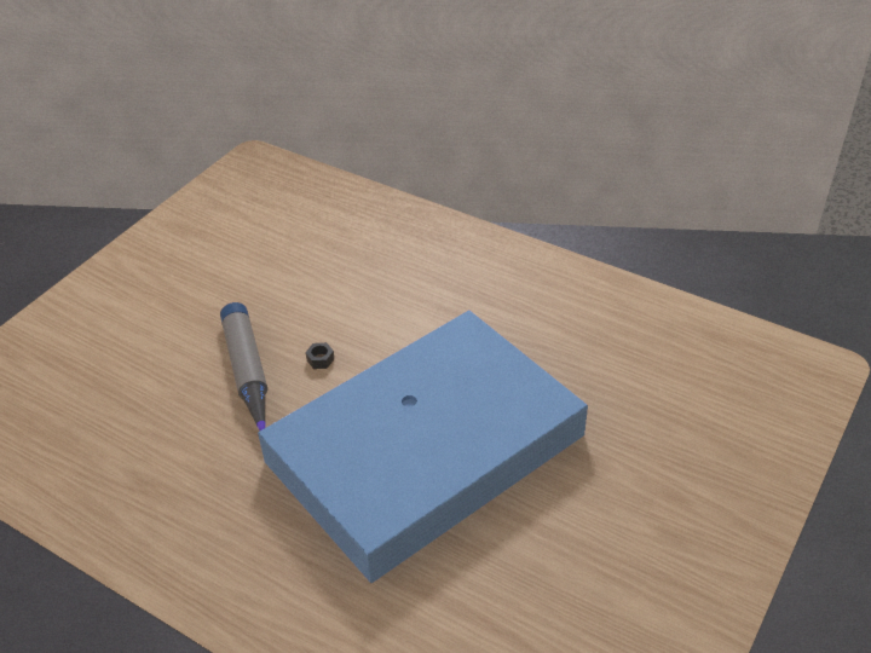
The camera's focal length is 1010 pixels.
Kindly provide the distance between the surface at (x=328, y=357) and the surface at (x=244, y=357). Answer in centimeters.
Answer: 5.4 centimetres
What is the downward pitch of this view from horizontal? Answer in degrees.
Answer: 44 degrees
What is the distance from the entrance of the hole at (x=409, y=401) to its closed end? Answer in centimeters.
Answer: 0.4 centimetres
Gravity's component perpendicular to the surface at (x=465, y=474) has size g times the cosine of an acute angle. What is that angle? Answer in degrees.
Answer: 0 degrees
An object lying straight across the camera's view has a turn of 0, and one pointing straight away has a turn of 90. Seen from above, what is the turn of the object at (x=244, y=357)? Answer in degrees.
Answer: 73 degrees
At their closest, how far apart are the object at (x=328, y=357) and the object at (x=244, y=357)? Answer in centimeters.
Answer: 2.9 centimetres
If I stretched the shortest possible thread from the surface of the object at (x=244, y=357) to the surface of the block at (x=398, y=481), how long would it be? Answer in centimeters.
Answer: 1.0 centimetres
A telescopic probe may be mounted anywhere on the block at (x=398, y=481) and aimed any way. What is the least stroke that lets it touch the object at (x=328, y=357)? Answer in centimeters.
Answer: 4.0 centimetres
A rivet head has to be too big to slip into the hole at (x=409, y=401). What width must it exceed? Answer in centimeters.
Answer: 0.9 centimetres
